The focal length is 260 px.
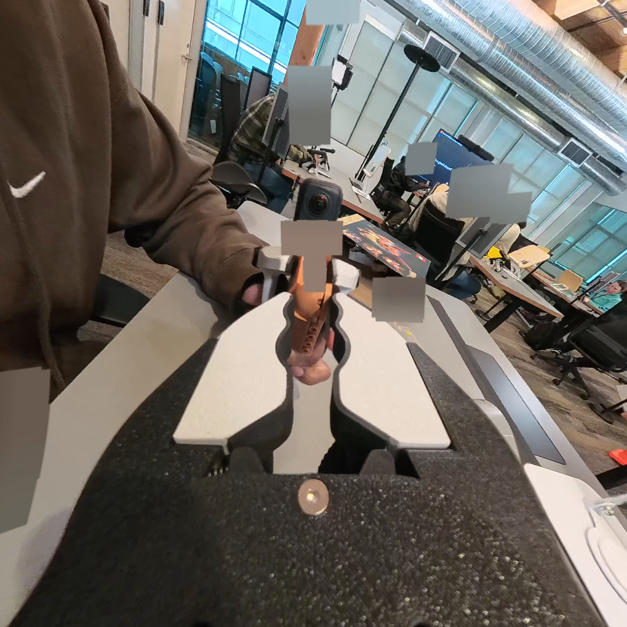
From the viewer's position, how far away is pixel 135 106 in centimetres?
27.7

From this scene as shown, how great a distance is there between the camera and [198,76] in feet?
11.395

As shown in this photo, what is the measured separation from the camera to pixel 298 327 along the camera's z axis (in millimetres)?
152

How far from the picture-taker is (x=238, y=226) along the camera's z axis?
1.211 ft

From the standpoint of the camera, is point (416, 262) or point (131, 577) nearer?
point (131, 577)

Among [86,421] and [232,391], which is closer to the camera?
[232,391]

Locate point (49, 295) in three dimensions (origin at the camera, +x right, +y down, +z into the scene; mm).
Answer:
(-229, -16, 228)

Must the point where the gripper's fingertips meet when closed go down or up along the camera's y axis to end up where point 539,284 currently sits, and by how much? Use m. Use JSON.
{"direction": "up", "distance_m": 0.457}

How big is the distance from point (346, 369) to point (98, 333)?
2.179 ft

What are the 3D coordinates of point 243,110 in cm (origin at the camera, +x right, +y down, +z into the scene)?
(-58.8, -170.7, 220.9)

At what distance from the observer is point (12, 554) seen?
14.5 centimetres

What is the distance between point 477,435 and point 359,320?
0.179 ft

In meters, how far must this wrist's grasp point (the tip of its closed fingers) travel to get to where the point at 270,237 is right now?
0.488

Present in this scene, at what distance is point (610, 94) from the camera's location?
11.444 ft

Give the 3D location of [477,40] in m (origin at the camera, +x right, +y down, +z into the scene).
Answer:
(2.328, -3.882, 3.739)

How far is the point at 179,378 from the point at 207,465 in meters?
0.030

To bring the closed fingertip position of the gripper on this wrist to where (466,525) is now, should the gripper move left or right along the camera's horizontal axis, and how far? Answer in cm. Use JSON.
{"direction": "right", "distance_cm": 2.8}

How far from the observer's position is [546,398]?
263.5 centimetres

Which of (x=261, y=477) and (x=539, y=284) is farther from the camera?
(x=539, y=284)

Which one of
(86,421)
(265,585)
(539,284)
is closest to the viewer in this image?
(265,585)

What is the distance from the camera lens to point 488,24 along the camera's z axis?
331.3 centimetres

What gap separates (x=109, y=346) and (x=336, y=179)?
2255 millimetres

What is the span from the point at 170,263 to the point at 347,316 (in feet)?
1.129

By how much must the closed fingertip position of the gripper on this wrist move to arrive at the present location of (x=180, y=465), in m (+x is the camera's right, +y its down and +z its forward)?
(-0.029, 0.042, -0.087)

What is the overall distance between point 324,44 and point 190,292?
22.020 feet

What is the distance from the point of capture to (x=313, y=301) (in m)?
0.142

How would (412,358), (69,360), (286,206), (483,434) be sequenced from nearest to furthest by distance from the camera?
1. (483,434)
2. (412,358)
3. (69,360)
4. (286,206)
